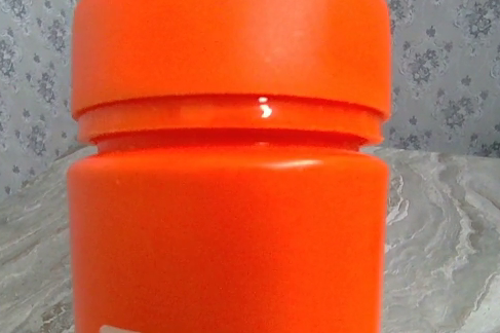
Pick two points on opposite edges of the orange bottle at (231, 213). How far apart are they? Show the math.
True size ≈ 4.4 cm
Edges: (70, 213), (384, 213)
Size in the image = 384 - 70 = 314 px
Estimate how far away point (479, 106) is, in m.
0.57
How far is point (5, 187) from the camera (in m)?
0.60
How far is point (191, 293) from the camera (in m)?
0.05
